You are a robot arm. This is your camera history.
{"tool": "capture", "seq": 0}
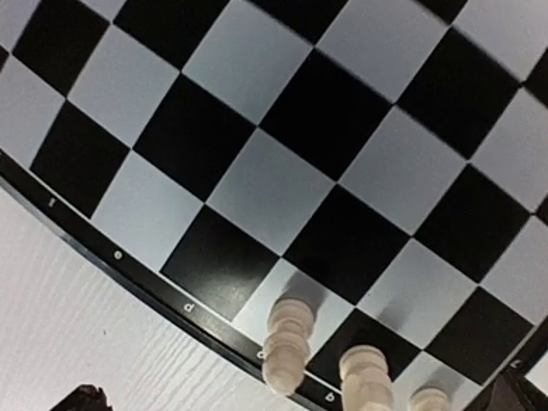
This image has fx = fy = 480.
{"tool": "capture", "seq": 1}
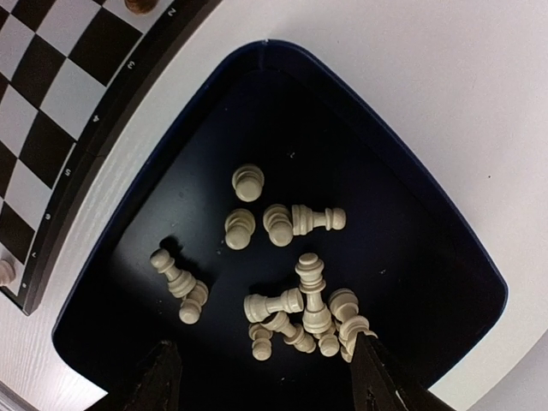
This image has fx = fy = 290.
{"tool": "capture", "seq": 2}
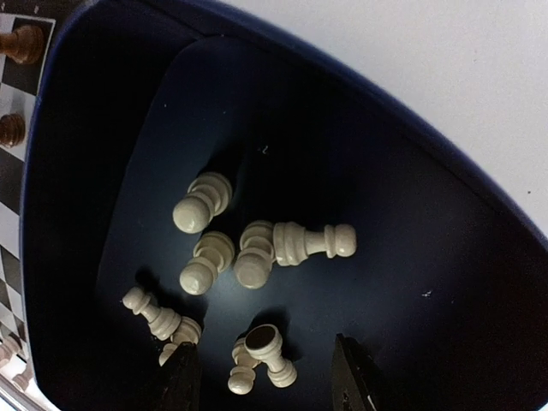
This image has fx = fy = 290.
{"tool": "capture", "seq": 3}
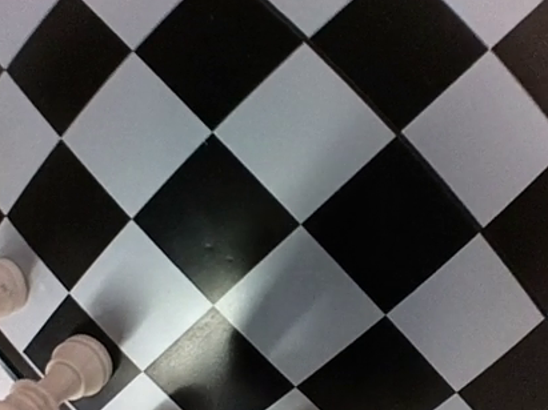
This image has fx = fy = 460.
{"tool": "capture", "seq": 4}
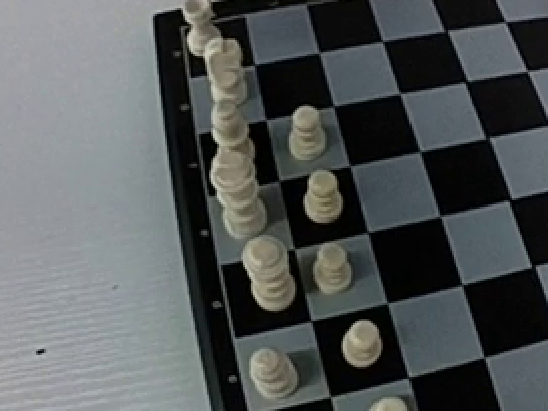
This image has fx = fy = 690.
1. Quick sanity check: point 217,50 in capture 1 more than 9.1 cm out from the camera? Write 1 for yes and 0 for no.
1
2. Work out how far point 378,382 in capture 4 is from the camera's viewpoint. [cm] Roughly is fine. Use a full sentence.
Looking through the camera, point 378,382 in capture 4 is about 26 cm away.
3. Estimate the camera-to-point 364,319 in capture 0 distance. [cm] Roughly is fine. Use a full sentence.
From the lens, point 364,319 in capture 0 is about 17 cm away.
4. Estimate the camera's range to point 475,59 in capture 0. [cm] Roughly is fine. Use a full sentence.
Point 475,59 in capture 0 sits 14 cm from the camera.
